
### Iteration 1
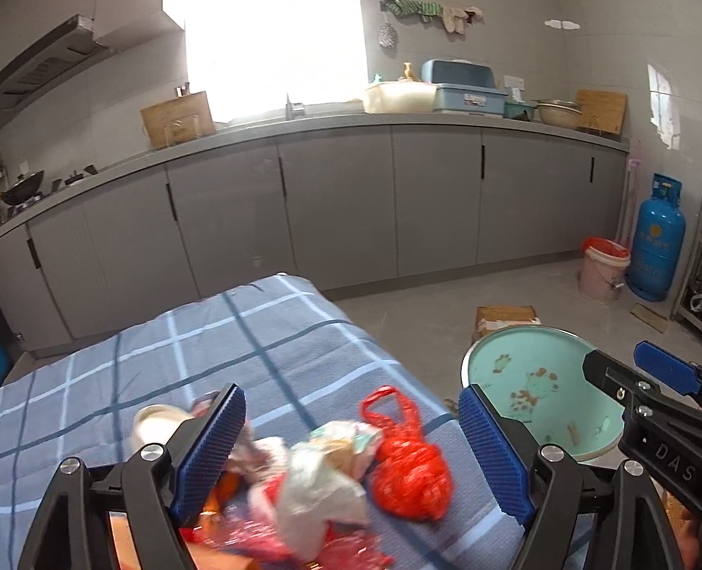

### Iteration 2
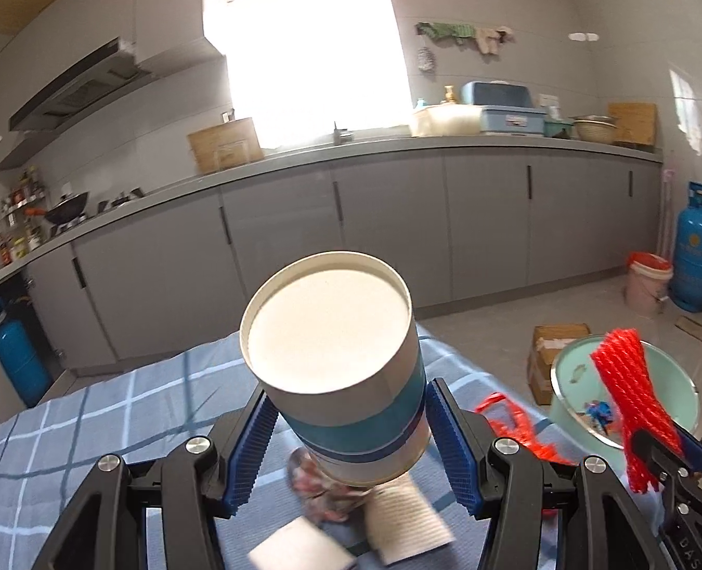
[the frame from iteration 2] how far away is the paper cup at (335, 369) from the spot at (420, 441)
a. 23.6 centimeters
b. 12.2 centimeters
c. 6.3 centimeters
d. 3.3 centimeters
c
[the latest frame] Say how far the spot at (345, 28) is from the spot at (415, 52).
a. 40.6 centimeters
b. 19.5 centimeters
a
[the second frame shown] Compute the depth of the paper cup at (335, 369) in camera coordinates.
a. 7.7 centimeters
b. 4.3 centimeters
a
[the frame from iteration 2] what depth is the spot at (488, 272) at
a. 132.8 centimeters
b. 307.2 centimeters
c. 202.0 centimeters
a
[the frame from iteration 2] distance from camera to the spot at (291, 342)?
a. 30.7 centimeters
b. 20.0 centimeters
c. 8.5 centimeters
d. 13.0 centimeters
c
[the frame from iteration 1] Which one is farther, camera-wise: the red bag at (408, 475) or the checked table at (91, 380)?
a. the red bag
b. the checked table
b
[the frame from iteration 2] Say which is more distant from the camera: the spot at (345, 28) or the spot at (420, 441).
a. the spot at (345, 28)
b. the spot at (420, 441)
a
